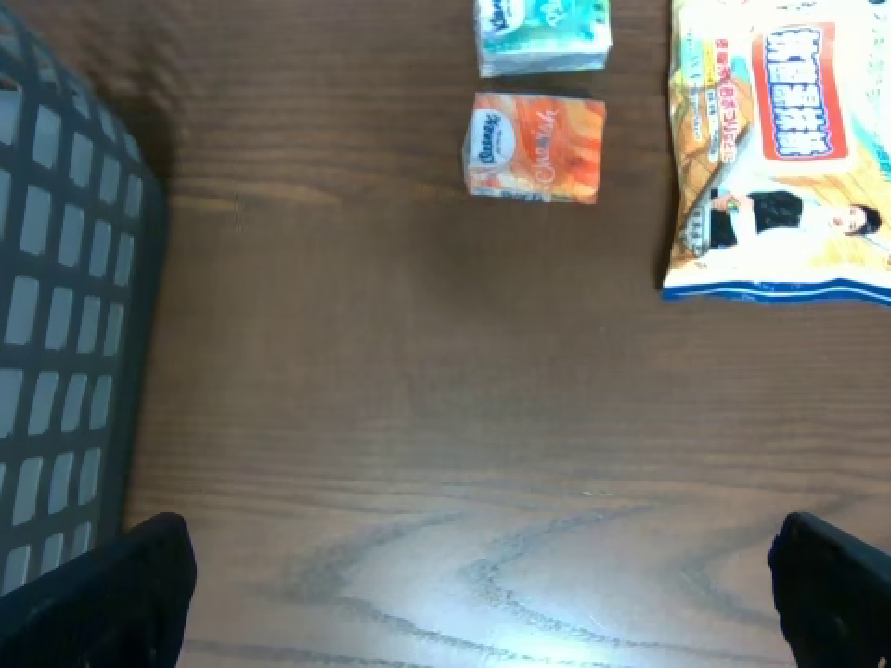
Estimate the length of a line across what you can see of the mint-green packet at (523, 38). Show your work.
Real span ≈ 7.2 cm
Edge pixels: (477, 38), (609, 38)
Span in pixels = 609 − 477 = 132 px
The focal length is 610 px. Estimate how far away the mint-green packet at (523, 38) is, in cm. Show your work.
Distance from the camera = focal length × real span ÷ span in pixels = 610 × 7.2 ÷ 132 = 33.3 cm
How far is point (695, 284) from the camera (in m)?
0.316
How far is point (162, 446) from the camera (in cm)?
34.3
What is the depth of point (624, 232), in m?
0.344
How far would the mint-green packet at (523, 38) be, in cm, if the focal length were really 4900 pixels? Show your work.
Distance from the camera = focal length × real span ÷ span in pixels = 4900 × 7.2 ÷ 132 = 267.3 cm
